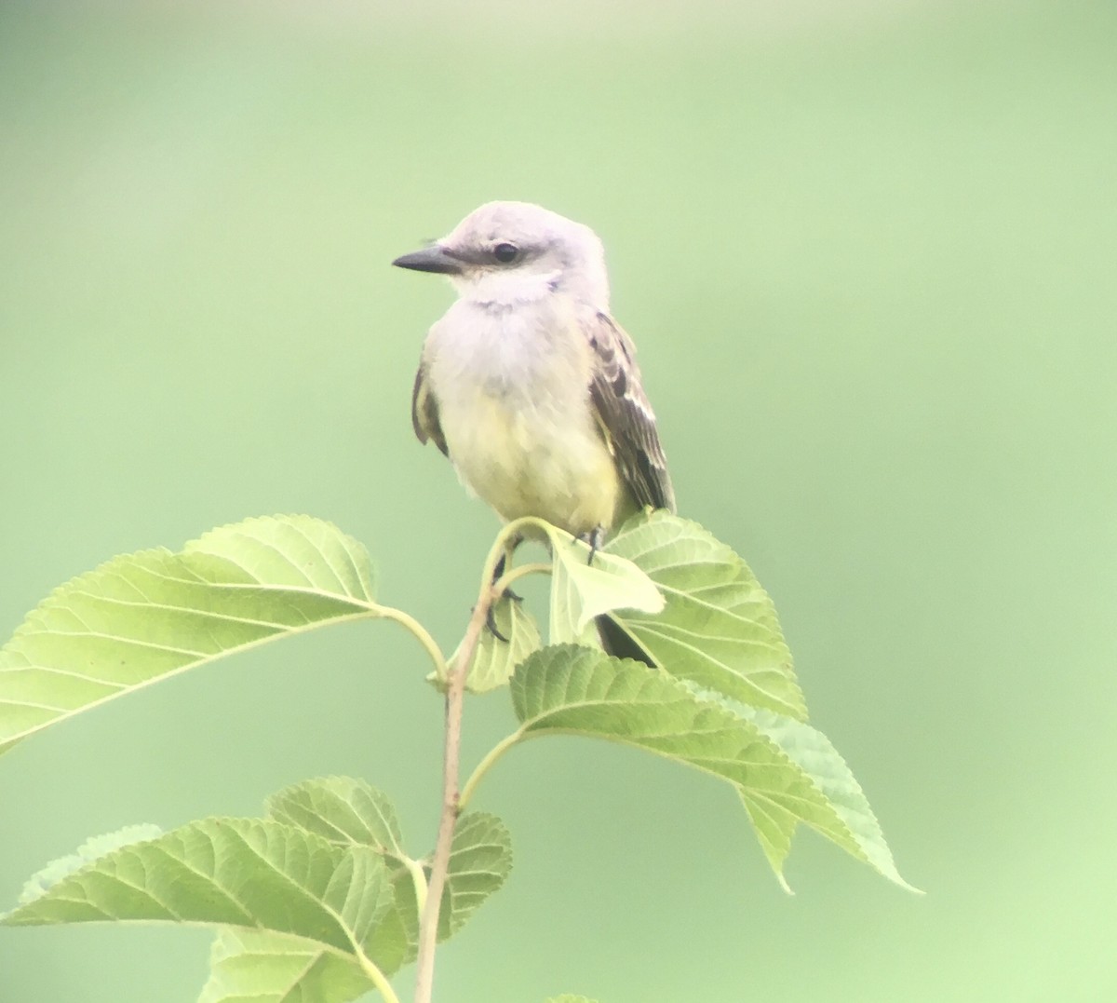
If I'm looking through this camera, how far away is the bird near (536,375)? Approximately 0.526 meters.
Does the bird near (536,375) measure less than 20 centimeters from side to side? yes
